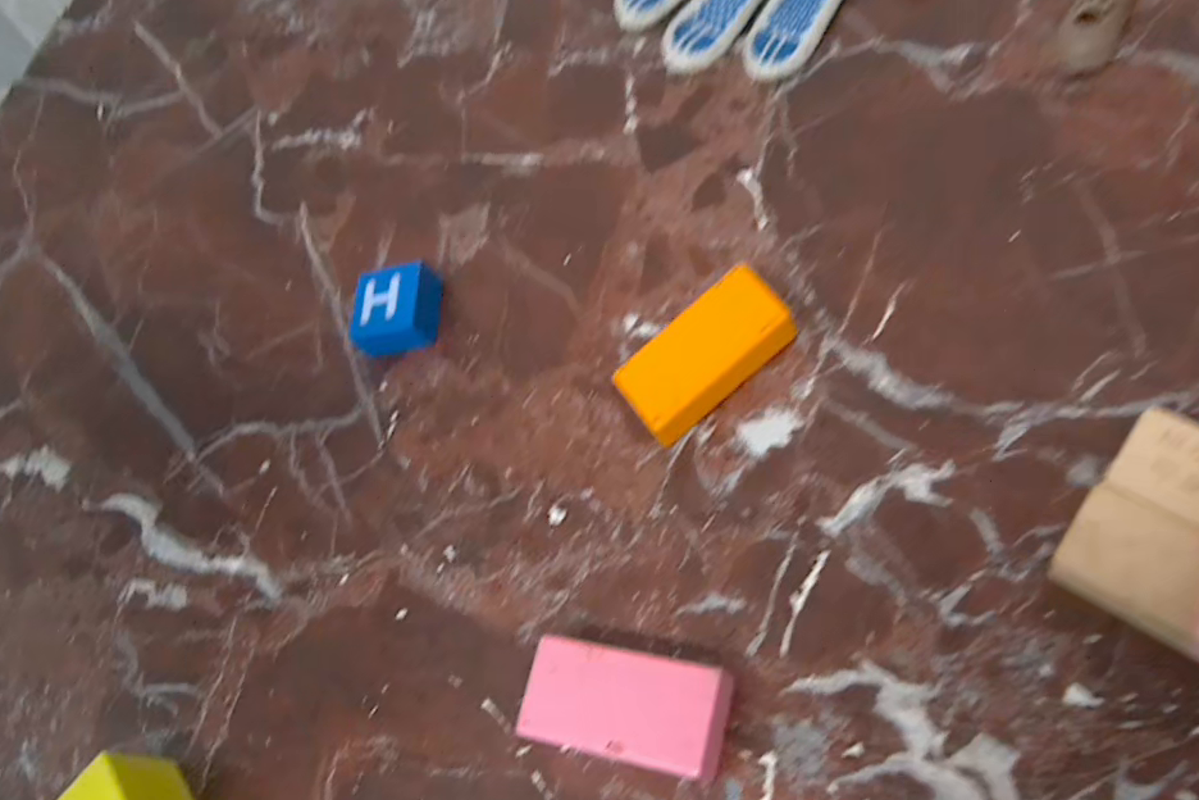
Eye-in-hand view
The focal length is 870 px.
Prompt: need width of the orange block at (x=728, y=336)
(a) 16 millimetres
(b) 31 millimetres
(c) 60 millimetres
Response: (b) 31 millimetres

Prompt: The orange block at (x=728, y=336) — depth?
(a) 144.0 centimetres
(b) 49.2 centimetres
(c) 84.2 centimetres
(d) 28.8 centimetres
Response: (d) 28.8 centimetres

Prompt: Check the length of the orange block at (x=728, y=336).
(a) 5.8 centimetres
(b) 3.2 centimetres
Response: (a) 5.8 centimetres

